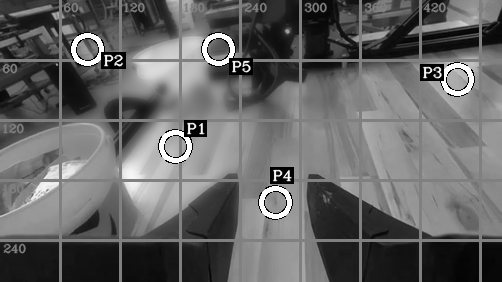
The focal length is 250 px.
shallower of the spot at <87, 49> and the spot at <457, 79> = spot at <457, 79>
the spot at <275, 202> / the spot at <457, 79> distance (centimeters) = 39
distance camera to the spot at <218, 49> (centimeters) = 209
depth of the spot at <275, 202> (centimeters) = 30
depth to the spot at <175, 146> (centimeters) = 43
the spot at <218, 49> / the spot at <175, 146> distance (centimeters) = 184
